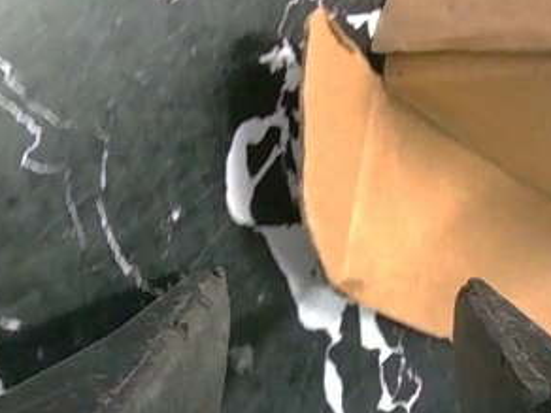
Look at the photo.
Prompt: Compared to the point at x=85, y=197, how much farther from the lens is the point at x=493, y=106?
Response: 2.5 centimeters

Prompt: Which sits in front relative to the camera, the point at x=259, y=363 or the point at x=502, y=240?
Response: The point at x=259, y=363

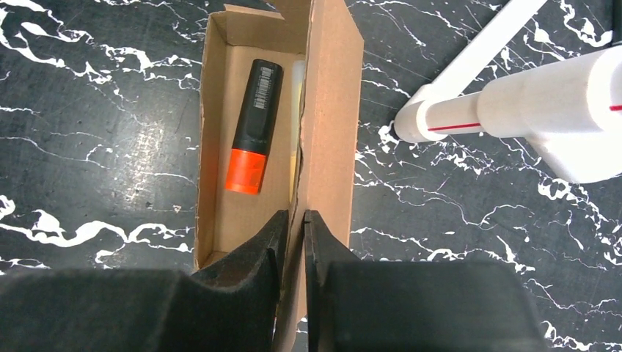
Prompt: Compared to the point at x=32, y=26, how much farther from the lens is the point at x=478, y=48?
Response: 5.7 centimeters

Prompt: Which sits in front relative to the camera, the point at x=140, y=205 or the point at x=451, y=45?
Response: The point at x=140, y=205

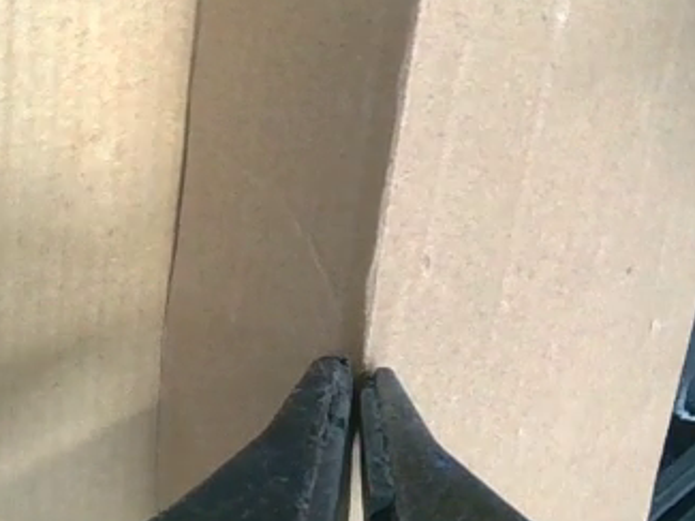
Prompt: Compared to the point at x=445, y=11, how much farther from the lens is the point at x=604, y=413?
Response: 5.5 centimeters

Prompt: Which sits in front relative to the camera, the point at x=242, y=421 or the point at x=405, y=231?
Response: The point at x=405, y=231

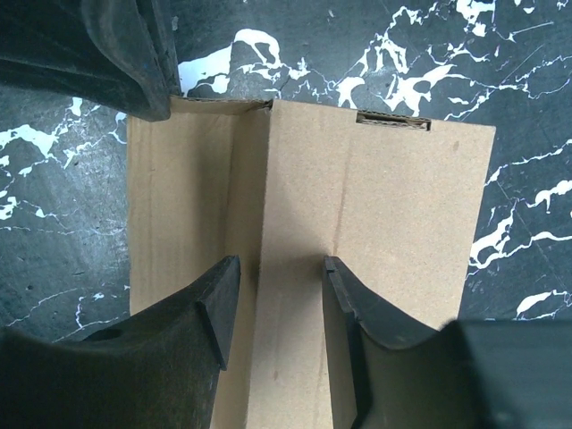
Prompt: Compared to the point at x=179, y=61, how much farther from the lens is the point at x=514, y=281?
Response: 7.0 centimeters

Prompt: Which sits in front relative to the camera, the point at x=70, y=273 or the point at x=409, y=176?
Response: The point at x=409, y=176

